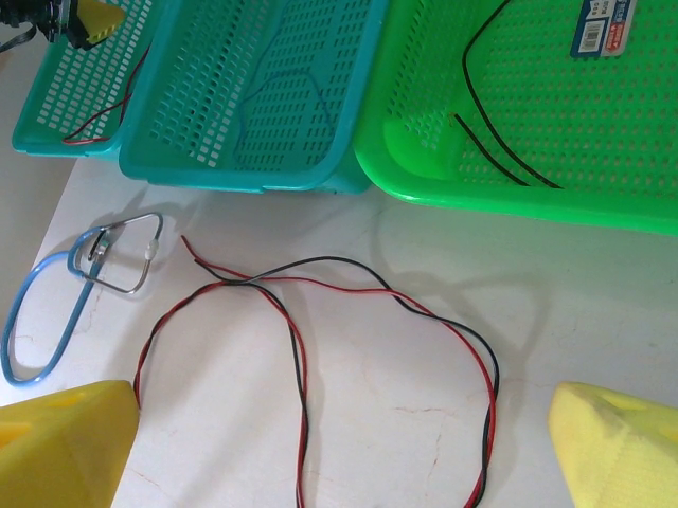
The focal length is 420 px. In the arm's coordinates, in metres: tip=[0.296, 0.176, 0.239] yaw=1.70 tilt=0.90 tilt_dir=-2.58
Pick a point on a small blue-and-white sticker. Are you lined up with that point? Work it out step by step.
Small blue-and-white sticker: pixel (604, 26)
Spot straight below the gripper: (494, 398)
Error right in the picture ~ 0.109 m
Error up in the picture ~ 0.261 m
Picture right, in the arm's axes = (cos(yaw), sin(yaw)) = (cos(1.70), sin(1.70)) = (-0.129, 0.992)
Picture up, in the arm's axes = (-sin(yaw), cos(yaw)) = (-0.992, -0.129)
Move = error right * picture right + error up * picture up = 0.109 * (-0.129, 0.992) + 0.261 * (-0.992, -0.129) = (-0.273, 0.074) m
New position = tip + move = (0.296, 0.176) + (-0.273, 0.074) = (0.023, 0.250) m
Distance to move = sqrt((-0.273)**2 + 0.074**2) = 0.283 m
Lined up (within 0.02 m)? 0.283 >= 0.02, so no
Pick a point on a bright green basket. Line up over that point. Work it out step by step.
Bright green basket: pixel (591, 122)
Spot straight below the gripper: (494, 398)
Error right in the picture ~ 0.088 m
Error up in the picture ~ 0.187 m
Picture right, in the arm's axes = (cos(yaw), sin(yaw)) = (cos(1.70), sin(1.70)) = (-0.129, 0.992)
Picture up, in the arm's axes = (-sin(yaw), cos(yaw)) = (-0.992, -0.129)
Move = error right * picture right + error up * picture up = 0.088 * (-0.129, 0.992) + 0.187 * (-0.992, -0.129) = (-0.197, 0.063) m
New position = tip + move = (0.296, 0.176) + (-0.197, 0.063) = (0.099, 0.239) m
Distance to move = sqrt((-0.197)**2 + 0.063**2) = 0.207 m
Lined up already (within 0.02 m)? 0.207 >= 0.02, so no
